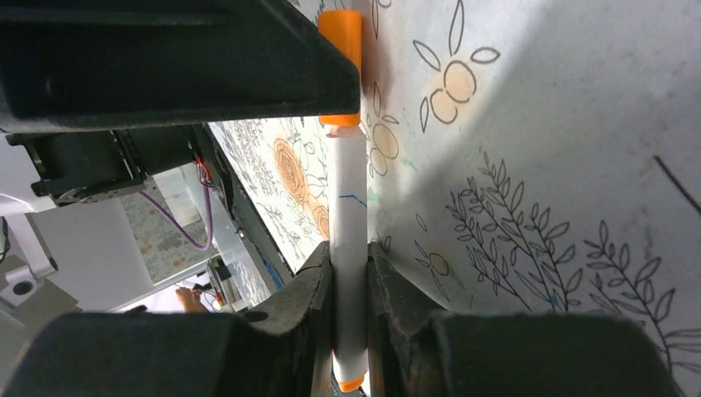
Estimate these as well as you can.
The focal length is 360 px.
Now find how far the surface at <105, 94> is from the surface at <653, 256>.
11.8 cm
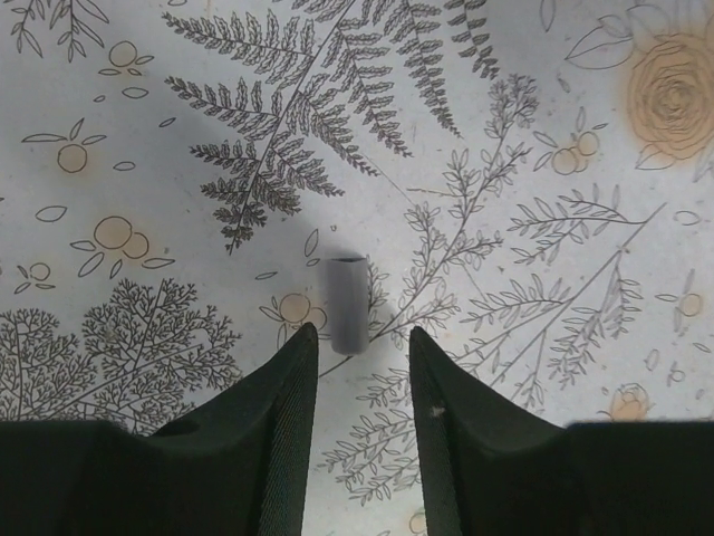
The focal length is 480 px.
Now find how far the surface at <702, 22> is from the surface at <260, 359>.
19.3 cm
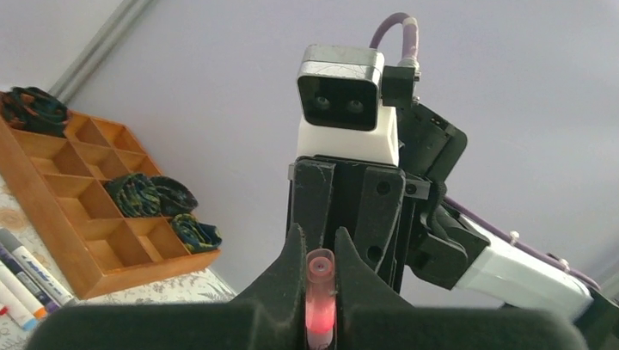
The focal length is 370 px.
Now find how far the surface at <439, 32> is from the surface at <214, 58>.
43.9 cm
